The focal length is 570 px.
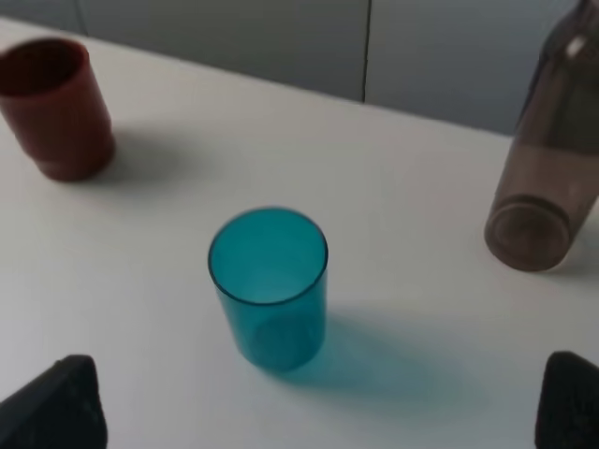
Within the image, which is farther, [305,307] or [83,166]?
[83,166]

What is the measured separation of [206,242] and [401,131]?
0.21m

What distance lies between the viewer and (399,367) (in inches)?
15.81

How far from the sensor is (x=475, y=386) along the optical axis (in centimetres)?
39.3

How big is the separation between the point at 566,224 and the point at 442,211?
105 mm

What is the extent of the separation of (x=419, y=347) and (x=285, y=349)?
102mm

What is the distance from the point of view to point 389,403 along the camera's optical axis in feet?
1.27

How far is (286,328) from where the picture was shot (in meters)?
0.35

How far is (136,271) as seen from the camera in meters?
0.45

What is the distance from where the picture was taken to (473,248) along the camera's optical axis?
0.46 meters

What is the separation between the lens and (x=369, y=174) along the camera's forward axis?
19.94 inches

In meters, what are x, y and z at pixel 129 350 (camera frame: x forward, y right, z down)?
(0.413, -0.124, 0.090)

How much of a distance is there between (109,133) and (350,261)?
0.25 metres

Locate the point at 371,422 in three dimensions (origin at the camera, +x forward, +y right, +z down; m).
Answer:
(0.380, 0.046, 0.130)

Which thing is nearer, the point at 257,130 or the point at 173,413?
the point at 173,413

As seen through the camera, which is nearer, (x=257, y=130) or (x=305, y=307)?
(x=305, y=307)

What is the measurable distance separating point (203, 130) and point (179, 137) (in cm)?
2.4

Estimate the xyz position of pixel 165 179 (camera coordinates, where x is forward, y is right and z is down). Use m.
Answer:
(0.507, -0.121, -0.042)

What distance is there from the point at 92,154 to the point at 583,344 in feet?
1.39

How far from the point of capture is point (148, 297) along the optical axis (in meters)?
0.44

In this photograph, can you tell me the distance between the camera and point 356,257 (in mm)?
456
